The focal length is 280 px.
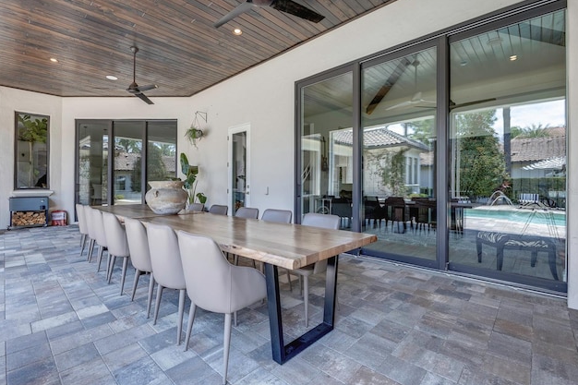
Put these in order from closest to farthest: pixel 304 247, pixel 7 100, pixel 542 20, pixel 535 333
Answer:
1. pixel 304 247
2. pixel 535 333
3. pixel 542 20
4. pixel 7 100

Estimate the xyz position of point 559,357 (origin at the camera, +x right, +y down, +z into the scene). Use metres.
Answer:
(1.67, 1.02, 1.76)

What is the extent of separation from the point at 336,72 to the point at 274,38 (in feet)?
3.71

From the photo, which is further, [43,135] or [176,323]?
[43,135]

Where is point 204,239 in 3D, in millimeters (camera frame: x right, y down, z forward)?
(-461, 256, 1536)

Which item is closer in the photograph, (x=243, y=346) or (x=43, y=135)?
(x=243, y=346)

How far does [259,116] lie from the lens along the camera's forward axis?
5.33 m

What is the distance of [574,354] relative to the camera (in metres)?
1.78

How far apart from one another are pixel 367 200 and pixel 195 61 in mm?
3994

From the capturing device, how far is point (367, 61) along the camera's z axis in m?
3.87

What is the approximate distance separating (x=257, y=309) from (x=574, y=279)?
273 cm

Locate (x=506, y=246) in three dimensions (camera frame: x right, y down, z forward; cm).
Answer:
(252, 62, 330)

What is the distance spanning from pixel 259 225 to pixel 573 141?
281 cm

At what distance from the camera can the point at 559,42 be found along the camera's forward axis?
282 cm

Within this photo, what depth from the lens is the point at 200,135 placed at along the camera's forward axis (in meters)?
6.72

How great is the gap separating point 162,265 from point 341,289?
1.75 m

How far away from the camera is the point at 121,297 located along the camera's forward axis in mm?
2661

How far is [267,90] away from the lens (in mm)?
5178

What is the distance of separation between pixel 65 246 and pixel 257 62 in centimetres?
465

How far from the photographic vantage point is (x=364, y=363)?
169cm

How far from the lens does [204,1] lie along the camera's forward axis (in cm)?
346

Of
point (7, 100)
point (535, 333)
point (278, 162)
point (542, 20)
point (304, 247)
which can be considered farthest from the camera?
point (7, 100)
